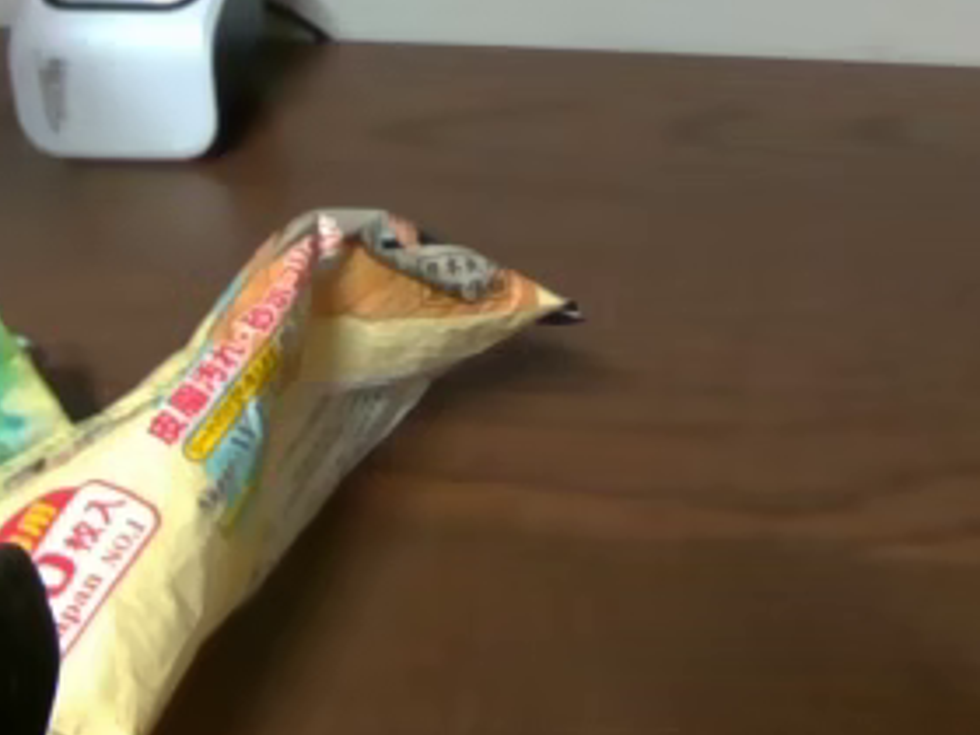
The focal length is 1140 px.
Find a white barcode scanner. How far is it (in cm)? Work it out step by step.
Pixel: (141, 15)
Endpoints: (15, 28), (257, 28)
Span in pixels = 257 − 15 = 242 px
True span ≈ 10.1 cm
Depth = focal length × true span / span in pixels = 1140 × 10.1 / 242 = 47.6 cm
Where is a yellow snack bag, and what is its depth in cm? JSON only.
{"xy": [155, 512], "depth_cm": 23.3}
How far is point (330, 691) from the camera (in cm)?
27.6
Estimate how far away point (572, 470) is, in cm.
34.0
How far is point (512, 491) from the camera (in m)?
0.333
